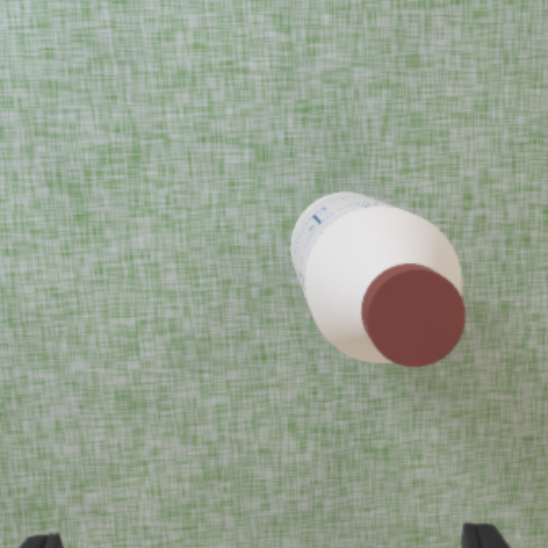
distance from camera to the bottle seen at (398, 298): 22.2 cm
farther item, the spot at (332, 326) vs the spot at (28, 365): the spot at (28, 365)
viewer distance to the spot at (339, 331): 26.3 cm
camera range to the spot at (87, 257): 39.1 cm
